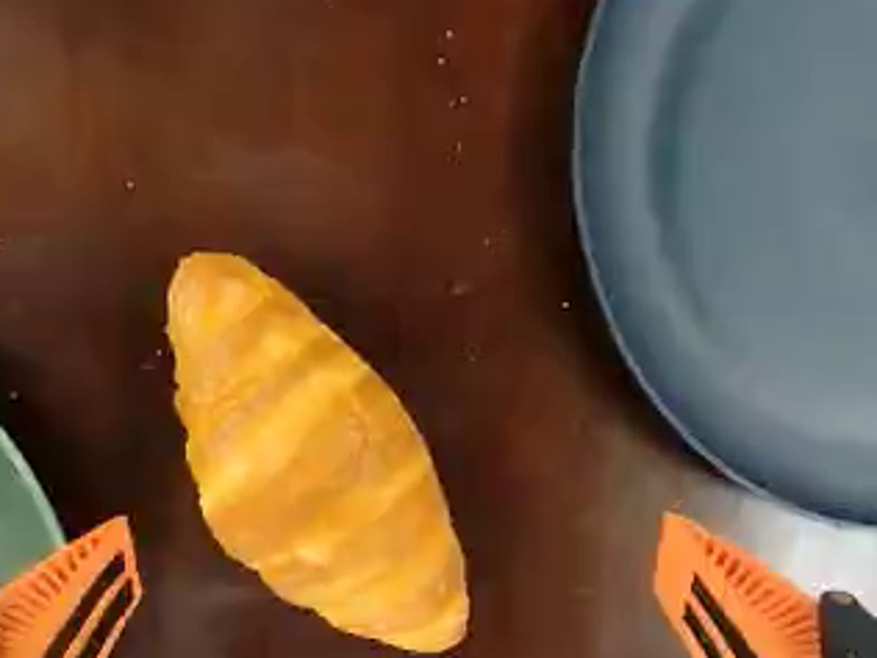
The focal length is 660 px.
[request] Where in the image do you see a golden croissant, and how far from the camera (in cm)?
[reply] (314, 459), 18.1 cm
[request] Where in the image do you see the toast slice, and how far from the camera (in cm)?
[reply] No toast slice in view, so I can't say.
